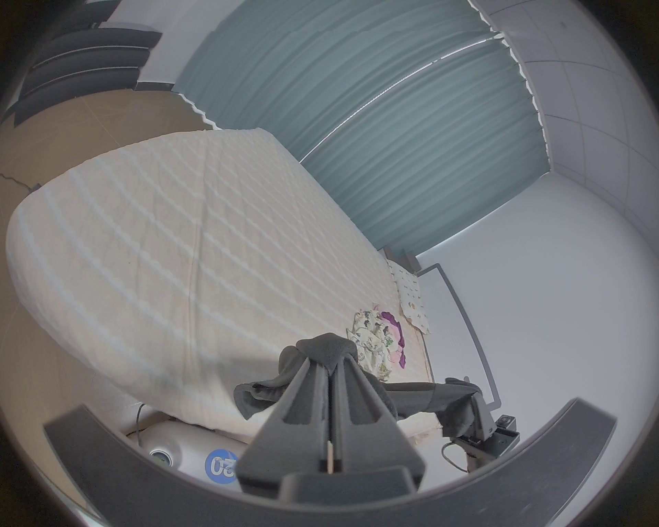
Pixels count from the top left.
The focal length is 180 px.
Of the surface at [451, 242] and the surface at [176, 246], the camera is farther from the surface at [451, 242].
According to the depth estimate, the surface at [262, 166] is 29.9 inches from the camera.
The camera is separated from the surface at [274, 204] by 26.5 inches.
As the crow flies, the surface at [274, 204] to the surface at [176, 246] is 17.1 inches.
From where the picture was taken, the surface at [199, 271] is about 12.7 inches away.
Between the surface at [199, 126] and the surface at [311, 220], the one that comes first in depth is the surface at [311, 220].
